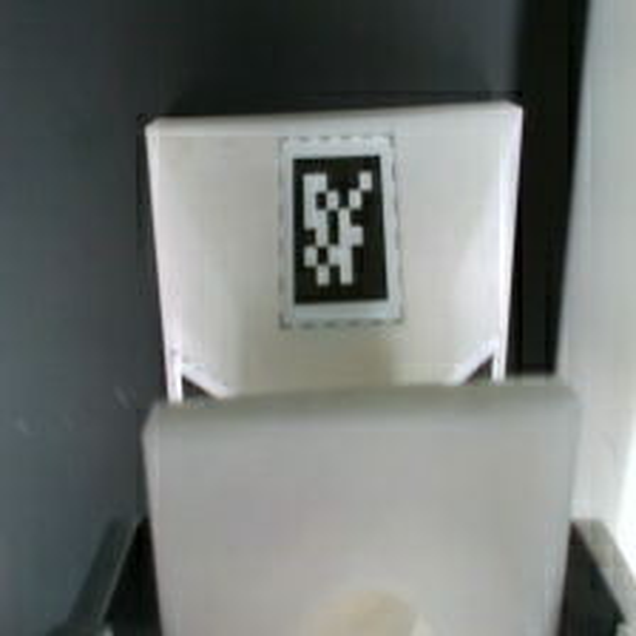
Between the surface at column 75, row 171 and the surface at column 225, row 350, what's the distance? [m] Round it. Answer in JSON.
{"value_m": 0.04}
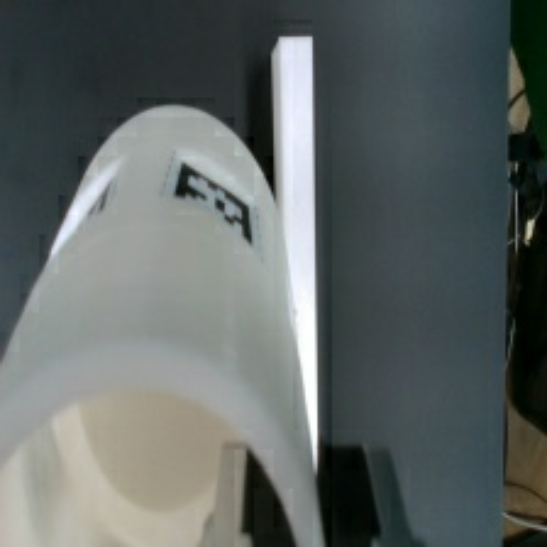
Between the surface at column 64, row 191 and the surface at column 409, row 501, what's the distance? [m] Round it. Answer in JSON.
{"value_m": 0.28}
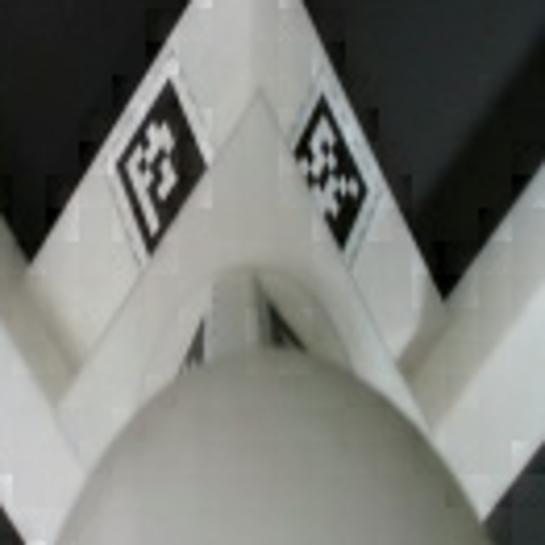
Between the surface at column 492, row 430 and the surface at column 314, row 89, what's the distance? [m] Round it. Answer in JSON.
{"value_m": 0.07}
